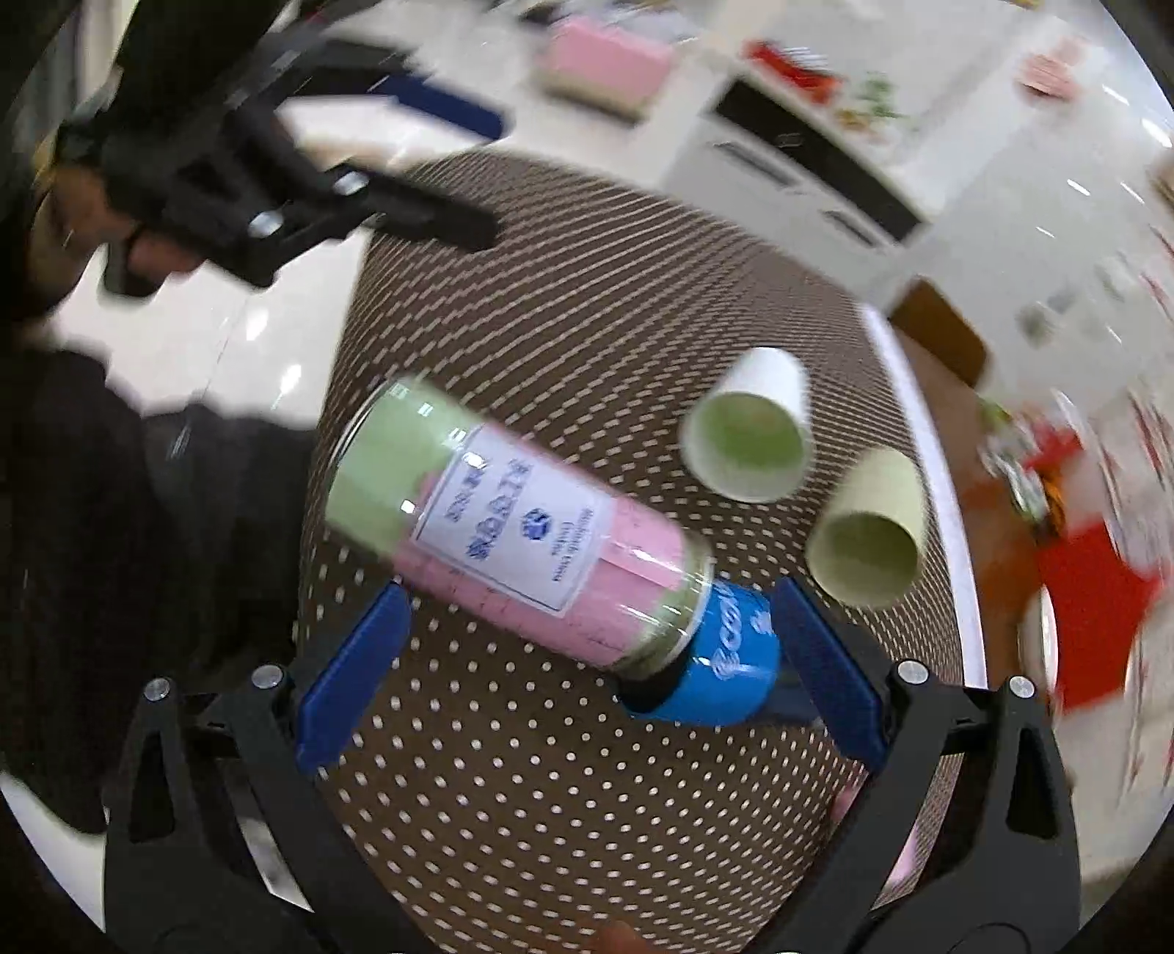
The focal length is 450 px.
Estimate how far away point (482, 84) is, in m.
1.930
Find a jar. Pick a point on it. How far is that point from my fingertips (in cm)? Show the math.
Where the fingertips would meet: at (593, 577), depth ≈ 12.9 cm
Jar: at (475, 514), depth ≈ 12.8 cm
Forward = object depth - fingertip depth = 12.8 - 12.9 = -0.1 cm
Right of the fingertips ≈ -3.4 cm
Down from the fingertips ≈ -1.9 cm
Total distance = √(forward² + right² + down²) = √((-0.1)² + (-3.4)² + (-1.9)²) = 3.9 cm
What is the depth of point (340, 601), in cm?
15.5
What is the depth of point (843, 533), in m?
0.267
